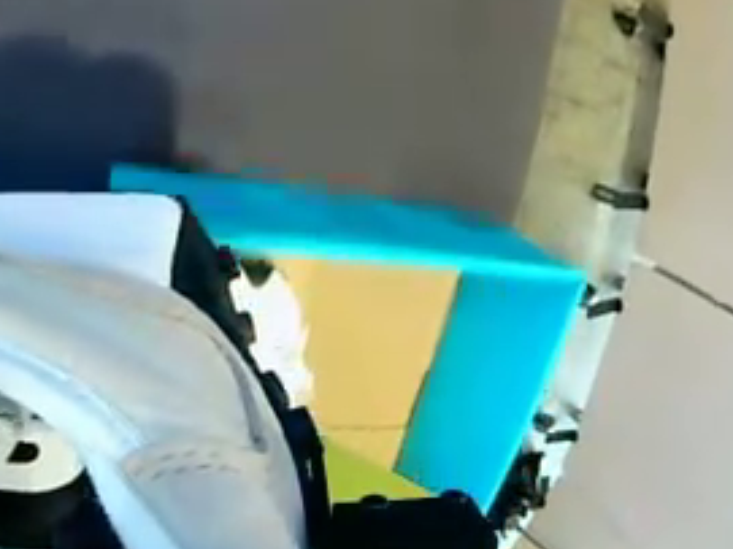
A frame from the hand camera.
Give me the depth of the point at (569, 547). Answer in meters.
approximately 1.756 meters
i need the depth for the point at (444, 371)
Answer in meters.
approximately 0.503 meters
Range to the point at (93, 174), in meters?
approximately 0.352 meters
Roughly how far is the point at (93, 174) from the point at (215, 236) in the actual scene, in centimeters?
approximately 15.6 centimeters
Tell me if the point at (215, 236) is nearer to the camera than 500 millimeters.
yep
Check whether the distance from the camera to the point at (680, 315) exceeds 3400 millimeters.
nope
